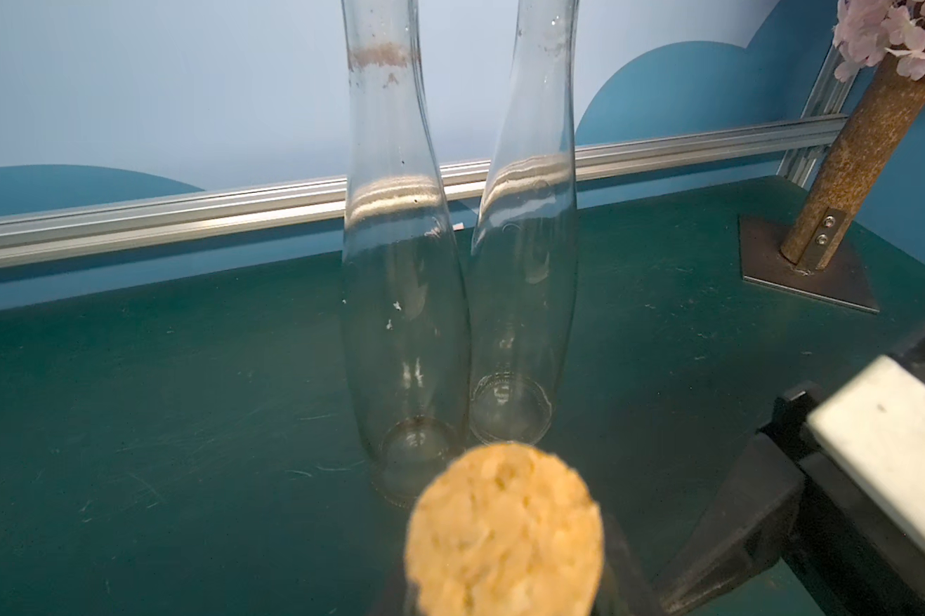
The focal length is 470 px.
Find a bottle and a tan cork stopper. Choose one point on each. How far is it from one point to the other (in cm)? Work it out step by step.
Bottle: at (525, 240), depth ≈ 25.2 cm
Tan cork stopper: at (506, 518), depth ≈ 7.4 cm
Gap in the image plane ≈ 4.9 cm
Depth gap = 25.2 - 7.4 = 17.8 cm
Distance = sqrt(gap in the image plane^2 + depth gap^2) = sqrt(4.9^2 + 17.8^2) = 18.5 cm
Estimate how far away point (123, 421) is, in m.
0.354
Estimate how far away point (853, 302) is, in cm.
52.5
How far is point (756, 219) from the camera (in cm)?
63.5
